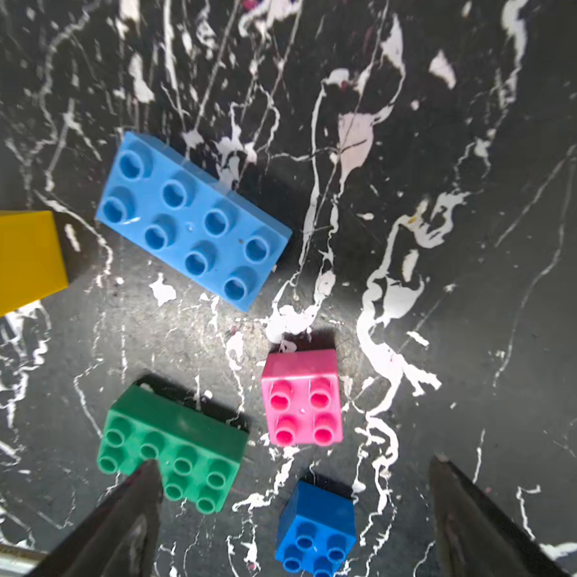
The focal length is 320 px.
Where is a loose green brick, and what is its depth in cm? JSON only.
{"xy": [174, 439], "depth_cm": 14.6}
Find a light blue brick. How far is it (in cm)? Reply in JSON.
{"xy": [194, 219], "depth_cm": 11.4}
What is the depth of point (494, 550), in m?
0.064
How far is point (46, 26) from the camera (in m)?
0.116
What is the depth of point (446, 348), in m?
0.141
